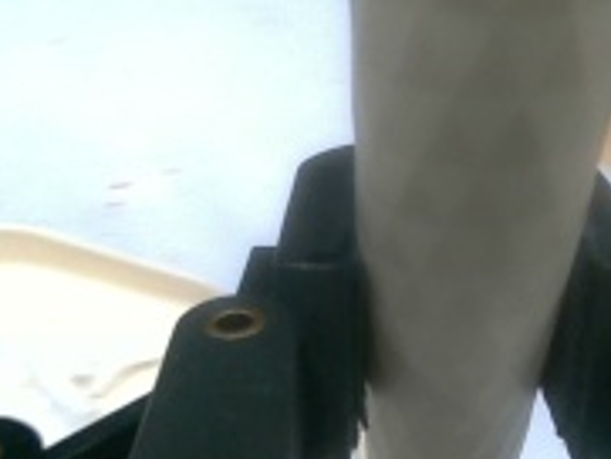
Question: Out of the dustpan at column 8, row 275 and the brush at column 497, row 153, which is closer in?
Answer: brush

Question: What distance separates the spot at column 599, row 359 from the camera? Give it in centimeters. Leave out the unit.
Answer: 7.7

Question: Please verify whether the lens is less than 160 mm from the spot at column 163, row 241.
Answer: nope

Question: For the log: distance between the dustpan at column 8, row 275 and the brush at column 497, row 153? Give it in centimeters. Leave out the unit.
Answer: 24.6

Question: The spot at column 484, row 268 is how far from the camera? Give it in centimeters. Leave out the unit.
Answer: 7.1

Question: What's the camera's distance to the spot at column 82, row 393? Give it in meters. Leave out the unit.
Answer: 0.245

